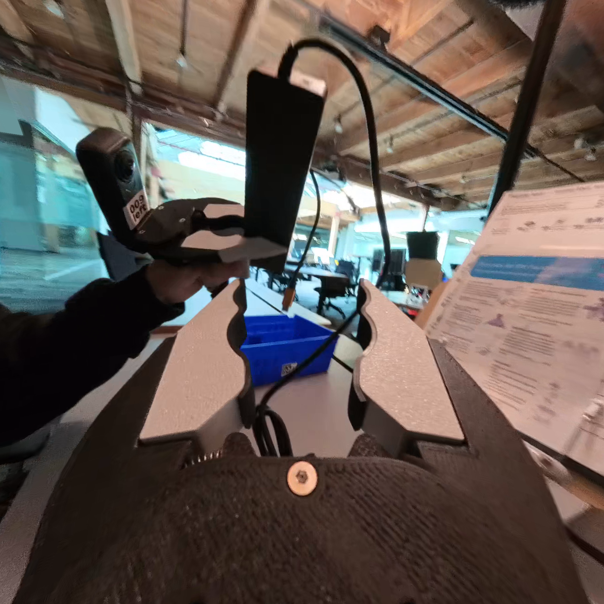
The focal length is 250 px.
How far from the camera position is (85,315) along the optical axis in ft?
0.918

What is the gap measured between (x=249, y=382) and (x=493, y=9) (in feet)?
12.971

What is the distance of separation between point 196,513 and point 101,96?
237.24 inches

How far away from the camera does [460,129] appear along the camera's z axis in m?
4.409

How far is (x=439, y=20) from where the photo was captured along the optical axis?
2.524 metres

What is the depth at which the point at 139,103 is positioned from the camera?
13.385ft

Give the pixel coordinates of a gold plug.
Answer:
(289,297)

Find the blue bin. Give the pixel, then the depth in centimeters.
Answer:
[287,346], 55.6 centimeters

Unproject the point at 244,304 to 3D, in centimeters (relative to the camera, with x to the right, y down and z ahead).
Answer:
(-2.8, 0.1, 12.2)

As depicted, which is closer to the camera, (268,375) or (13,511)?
(13,511)

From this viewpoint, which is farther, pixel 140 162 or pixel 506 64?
pixel 140 162

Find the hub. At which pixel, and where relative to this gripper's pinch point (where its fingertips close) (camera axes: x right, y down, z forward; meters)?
(281, 163), offset (-0.015, -0.087, 0.032)

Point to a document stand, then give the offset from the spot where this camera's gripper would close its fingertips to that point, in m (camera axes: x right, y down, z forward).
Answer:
(522, 327), offset (0.331, 0.052, 0.227)

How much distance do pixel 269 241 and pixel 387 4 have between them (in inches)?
143.65

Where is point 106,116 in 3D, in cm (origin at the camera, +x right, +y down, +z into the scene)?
(-362.4, -344.9, 470.5)

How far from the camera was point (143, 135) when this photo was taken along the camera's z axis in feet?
14.294

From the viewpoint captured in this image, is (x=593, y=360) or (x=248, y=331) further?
(x=248, y=331)

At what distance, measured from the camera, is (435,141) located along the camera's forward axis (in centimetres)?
483.6

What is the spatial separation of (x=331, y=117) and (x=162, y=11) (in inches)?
105.98

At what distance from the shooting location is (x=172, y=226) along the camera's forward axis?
260mm

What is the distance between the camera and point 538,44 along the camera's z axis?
680 millimetres

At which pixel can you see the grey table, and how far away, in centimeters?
[310,408], 49.7 centimeters
